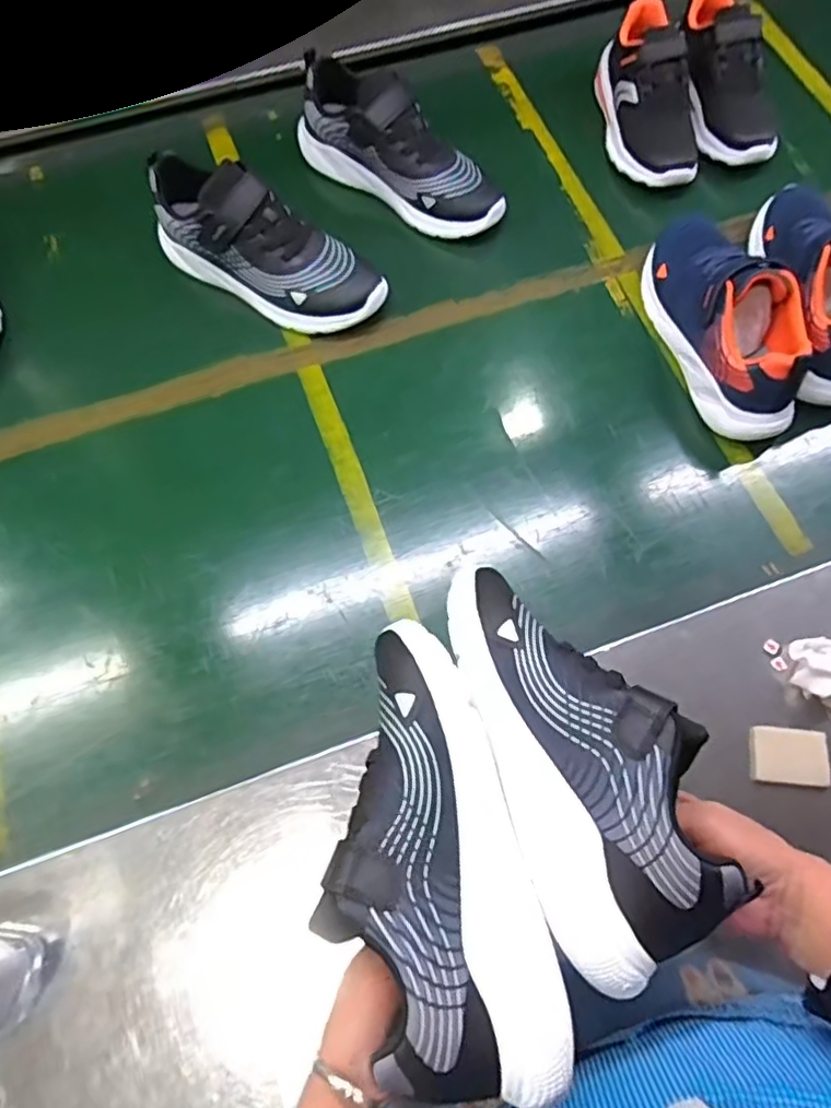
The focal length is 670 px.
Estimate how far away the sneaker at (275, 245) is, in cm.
65.3
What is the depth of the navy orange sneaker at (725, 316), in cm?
63.8
